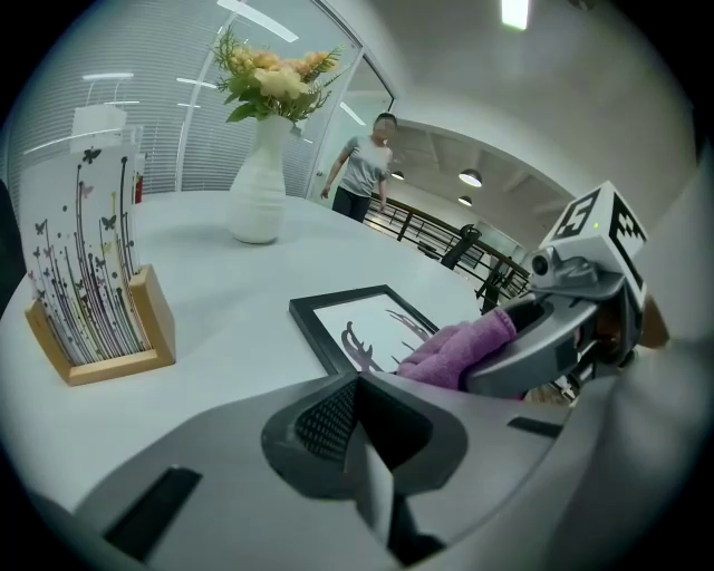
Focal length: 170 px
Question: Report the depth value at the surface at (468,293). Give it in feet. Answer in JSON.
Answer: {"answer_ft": 1.4}

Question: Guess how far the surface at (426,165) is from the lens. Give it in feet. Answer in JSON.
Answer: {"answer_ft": 12.8}

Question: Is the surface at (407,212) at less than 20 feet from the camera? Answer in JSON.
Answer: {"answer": true}

